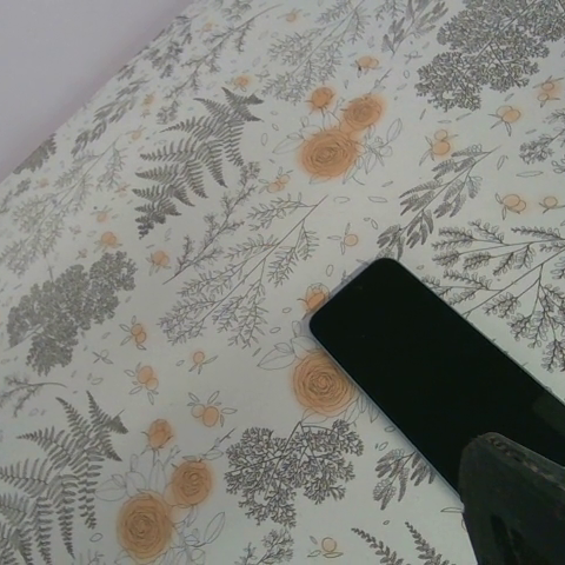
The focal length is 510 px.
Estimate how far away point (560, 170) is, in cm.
30.9
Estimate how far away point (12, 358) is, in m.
0.43
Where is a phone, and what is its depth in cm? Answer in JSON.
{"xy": [450, 389], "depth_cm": 27.9}
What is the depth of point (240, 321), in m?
0.35
